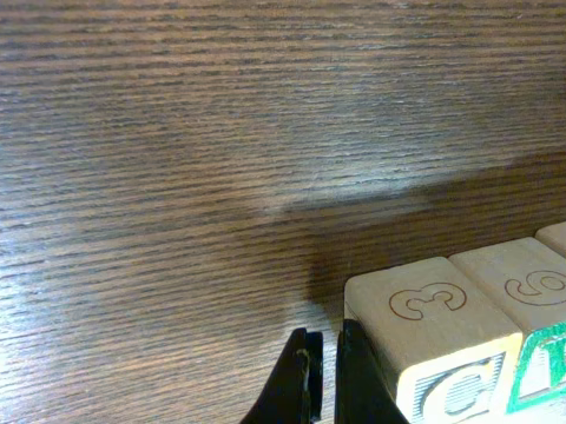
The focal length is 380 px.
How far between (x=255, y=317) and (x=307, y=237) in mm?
25

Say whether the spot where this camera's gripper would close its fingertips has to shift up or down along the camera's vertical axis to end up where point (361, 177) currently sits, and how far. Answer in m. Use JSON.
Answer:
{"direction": "up", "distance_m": 0.042}

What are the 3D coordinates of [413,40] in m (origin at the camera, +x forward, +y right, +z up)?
(0.075, 0.026, 0.035)

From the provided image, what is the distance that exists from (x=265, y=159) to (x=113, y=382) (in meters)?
0.067

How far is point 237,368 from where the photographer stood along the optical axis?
10.4 centimetres

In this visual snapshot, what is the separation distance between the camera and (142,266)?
0.276ft

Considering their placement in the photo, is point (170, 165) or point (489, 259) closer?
point (170, 165)

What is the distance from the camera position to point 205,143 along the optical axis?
7.6 centimetres

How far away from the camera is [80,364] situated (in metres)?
0.092

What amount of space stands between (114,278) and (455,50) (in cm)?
8.7

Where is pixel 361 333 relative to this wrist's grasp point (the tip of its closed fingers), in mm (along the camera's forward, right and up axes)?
(-11, 10, 7)

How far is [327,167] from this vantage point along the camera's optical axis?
0.083m

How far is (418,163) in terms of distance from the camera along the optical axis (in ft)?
0.288

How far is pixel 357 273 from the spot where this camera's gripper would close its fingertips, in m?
0.022

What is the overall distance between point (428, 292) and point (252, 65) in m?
0.064

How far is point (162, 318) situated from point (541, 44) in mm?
107

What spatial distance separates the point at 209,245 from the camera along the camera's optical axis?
3.36 inches

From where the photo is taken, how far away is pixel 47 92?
66 millimetres

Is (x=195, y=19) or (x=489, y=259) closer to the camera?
(x=195, y=19)

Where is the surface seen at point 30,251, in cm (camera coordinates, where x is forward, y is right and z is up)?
(7.7, -4.8, -0.8)

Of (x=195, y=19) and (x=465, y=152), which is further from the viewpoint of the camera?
(x=465, y=152)

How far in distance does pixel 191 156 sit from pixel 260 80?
2.0cm

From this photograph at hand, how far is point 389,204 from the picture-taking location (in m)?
0.091

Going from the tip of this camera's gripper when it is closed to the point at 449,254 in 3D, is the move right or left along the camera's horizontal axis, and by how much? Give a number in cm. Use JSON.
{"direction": "right", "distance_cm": 3.9}

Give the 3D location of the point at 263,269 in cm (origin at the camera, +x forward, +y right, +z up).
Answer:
(9.1, -0.4, -1.3)
